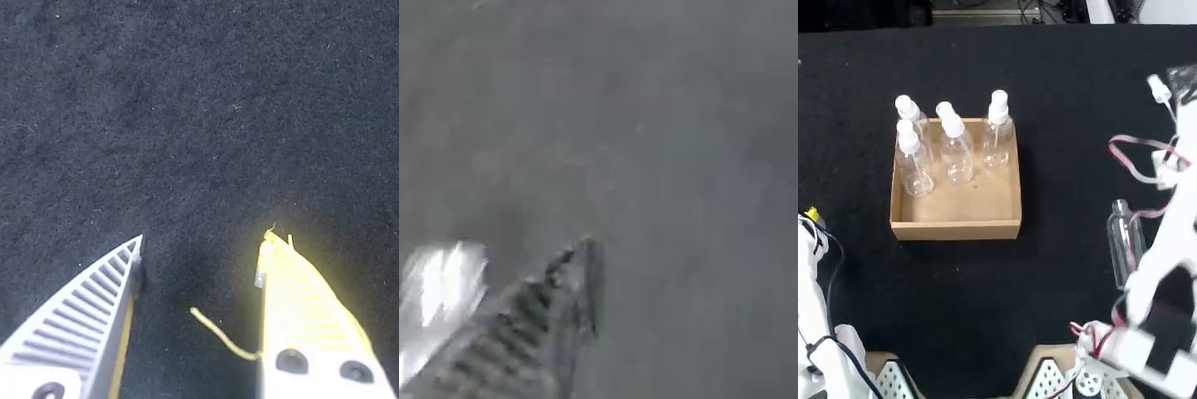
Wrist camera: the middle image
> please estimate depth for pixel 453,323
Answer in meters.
around 0.225 m
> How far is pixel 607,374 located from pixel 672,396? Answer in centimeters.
around 2.3 cm
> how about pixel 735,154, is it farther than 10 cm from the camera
yes
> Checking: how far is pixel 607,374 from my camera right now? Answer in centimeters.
around 23.2 cm
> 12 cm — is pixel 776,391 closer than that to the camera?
no
